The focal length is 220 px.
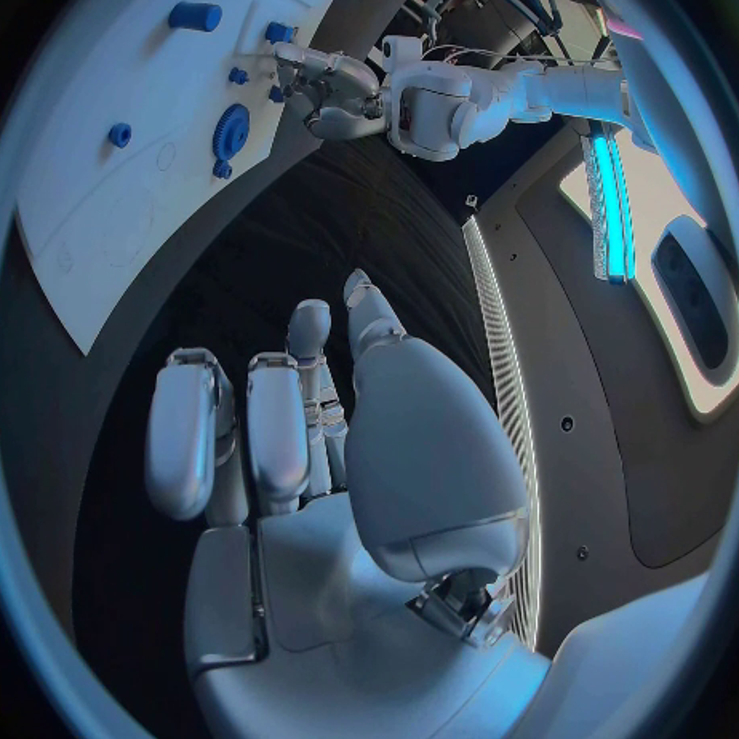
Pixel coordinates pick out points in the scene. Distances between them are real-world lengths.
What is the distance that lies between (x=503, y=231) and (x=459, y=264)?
78.9 cm

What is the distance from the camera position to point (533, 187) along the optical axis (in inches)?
68.11

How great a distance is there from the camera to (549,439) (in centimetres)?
101.0

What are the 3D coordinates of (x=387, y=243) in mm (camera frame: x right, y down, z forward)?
(108, -583, 1167)

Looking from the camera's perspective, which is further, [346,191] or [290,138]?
[346,191]

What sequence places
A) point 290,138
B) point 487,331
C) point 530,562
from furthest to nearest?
1. point 487,331
2. point 530,562
3. point 290,138

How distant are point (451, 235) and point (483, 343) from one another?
1.215 meters

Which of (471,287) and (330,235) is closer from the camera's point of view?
(330,235)

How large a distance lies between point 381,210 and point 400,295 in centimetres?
60.7

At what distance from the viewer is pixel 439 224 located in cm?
202.7

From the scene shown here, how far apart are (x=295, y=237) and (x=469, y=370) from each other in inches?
43.80

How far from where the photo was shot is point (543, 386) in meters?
1.162

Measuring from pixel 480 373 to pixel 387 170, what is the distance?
1.713 metres

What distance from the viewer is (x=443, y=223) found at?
2.169 meters

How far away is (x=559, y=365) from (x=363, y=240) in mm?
1381

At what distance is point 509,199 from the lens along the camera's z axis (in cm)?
205.5

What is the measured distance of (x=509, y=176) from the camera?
214.0 centimetres

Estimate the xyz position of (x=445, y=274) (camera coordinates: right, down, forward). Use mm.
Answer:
(592, -590, 1555)

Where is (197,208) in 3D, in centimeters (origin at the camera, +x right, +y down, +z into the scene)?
(-22.3, -16.7, 19.6)

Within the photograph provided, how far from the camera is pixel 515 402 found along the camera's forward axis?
1.264m

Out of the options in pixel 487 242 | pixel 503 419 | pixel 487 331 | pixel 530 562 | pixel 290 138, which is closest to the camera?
pixel 290 138

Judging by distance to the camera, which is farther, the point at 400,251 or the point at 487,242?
the point at 487,242

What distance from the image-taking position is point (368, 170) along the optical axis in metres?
1.464
